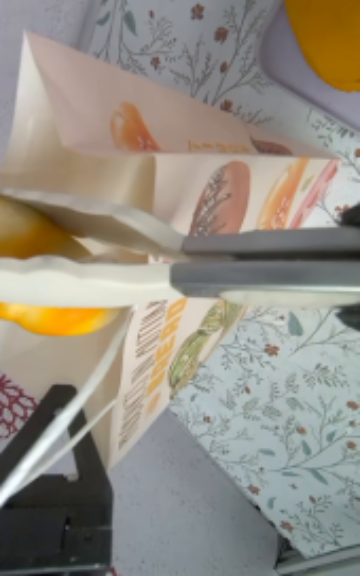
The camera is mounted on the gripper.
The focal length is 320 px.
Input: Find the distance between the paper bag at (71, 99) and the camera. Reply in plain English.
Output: Relative to the camera, the paper bag at (71, 99) sits at a depth of 154 mm.
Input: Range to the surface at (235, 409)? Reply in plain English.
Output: From the lens, the surface at (235, 409) is about 499 mm away.
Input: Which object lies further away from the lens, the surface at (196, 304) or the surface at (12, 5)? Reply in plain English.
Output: Between the surface at (196, 304) and the surface at (12, 5), the one lying at greater depth is the surface at (12, 5).
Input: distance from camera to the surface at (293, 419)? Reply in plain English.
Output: The photo places the surface at (293, 419) at a depth of 448 mm.
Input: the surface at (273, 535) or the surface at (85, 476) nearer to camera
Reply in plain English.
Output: The surface at (273, 535) and the surface at (85, 476) differ in depth, and the closer of them is the surface at (85, 476).
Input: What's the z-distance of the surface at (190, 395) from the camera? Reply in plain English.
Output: The surface at (190, 395) lies at roughly 540 mm from the camera.
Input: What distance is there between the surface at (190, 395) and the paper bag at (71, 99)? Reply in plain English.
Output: A string stretched from the surface at (190, 395) to the paper bag at (71, 99) would measure 474 mm.
